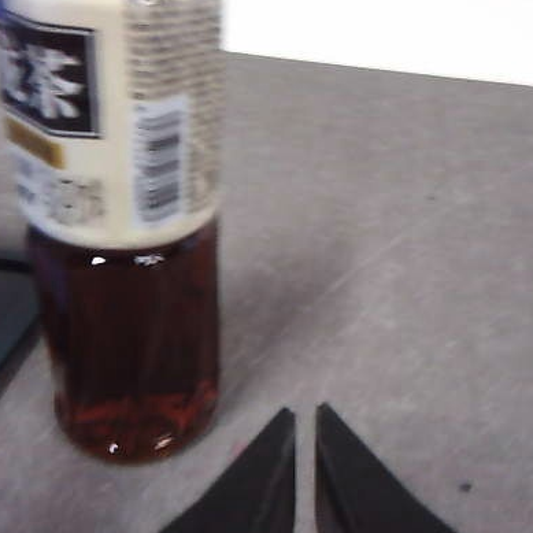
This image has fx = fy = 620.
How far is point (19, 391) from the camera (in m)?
0.262
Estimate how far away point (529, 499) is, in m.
0.243
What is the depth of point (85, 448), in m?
0.236
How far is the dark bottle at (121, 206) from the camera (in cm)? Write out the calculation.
Actual size ≈ 5.9 cm
Endpoints: (20, 209), (217, 205)
Apparent size = √((217 − 20)² + (209 − 205)²) = 197 px
Depth = focal length × actual size / apparent size = 620 × 5.9 / 197 = 18.6 cm
